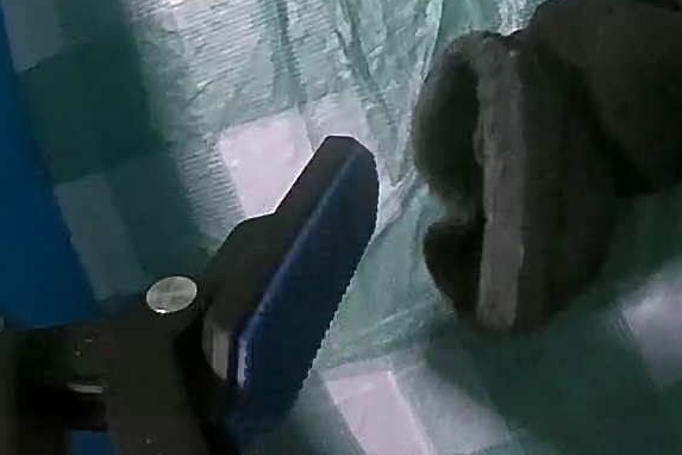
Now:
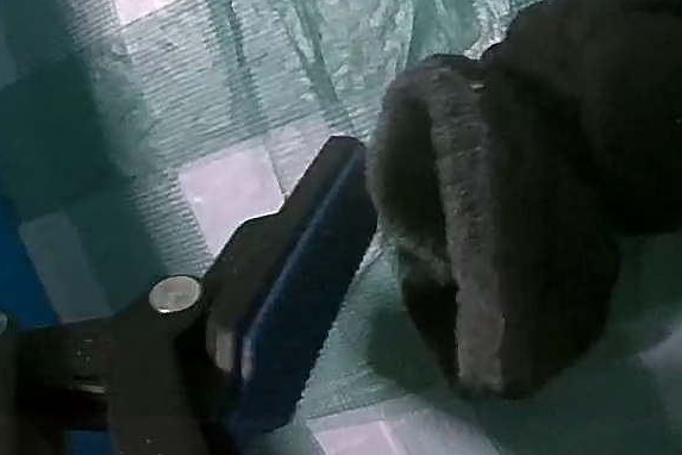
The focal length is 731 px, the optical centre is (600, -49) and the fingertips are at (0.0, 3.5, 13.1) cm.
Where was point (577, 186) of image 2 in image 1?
[586, 144]
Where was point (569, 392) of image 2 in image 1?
[561, 343]
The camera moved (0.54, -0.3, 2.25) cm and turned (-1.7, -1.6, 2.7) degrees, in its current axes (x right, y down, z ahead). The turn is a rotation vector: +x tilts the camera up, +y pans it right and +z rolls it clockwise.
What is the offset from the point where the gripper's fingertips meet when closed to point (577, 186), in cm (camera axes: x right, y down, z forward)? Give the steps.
Match in image 1: (586, 144)
Lens distortion: small
Without the rotation = (586, 144) rotated by (1.7, 1.6, -2.7) degrees = (615, 121)
Shift in y = 121 - 186 = -65 px
Pixels from centre = 121 - (-49) = 170 px
Depth = (focal length * move down - pixels from centre * move ahead) / shift = (731 * (-0.3) - 170 * 2.25) / (-65) = (-219.3 - 382.5) / (-65) = -601.8 / (-65) = 9.3 cm
Right of the camera = (x - centre x) * depth / focal length = (577 - 600) * 9.3 / 731 = -0.3 cm
Down from the camera = (y - centre y) * depth / focal length = (186 - (-49)) * 9.3 / 731 = 3.0 cm
From the fingertips = (right, down, depth) - fingertips = (-0.3, 3.0, 9.3) - (0.0, 3.5, 13.1) = (-0.3, -0.5, -3.8) cm
Would closing now pinch that exact spot? maybe
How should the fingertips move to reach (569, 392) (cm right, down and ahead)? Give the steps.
Match in image 1: (561, 343)
Lens distortion: too large to triangulate
Depth ~ 12.2 cm
Right of the camera ~ -0.6 cm
Down from the camera ~ 8.5 cm
From the fingertips = (right, down, depth) - fingertips = (-0.6, 8.5, 12.2) - (0.0, 3.5, 13.1) = (-0.6, 5.0, -0.9) cm
Would closing now pinch that exact spot? no
